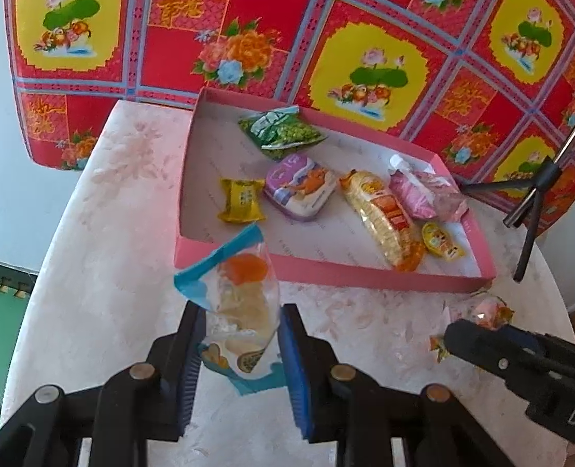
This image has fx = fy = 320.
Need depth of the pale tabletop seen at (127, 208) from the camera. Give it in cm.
The depth is 19.2 centimetres.

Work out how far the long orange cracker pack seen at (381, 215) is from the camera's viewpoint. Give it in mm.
About 252 millimetres from the camera.

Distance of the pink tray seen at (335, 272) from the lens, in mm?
It's about 199 millimetres away.

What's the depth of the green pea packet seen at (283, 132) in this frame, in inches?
The depth is 10.2 inches.

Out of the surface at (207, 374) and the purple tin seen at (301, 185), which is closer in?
The surface at (207, 374), I think.

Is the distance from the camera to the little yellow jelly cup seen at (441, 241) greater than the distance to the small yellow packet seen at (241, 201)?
yes

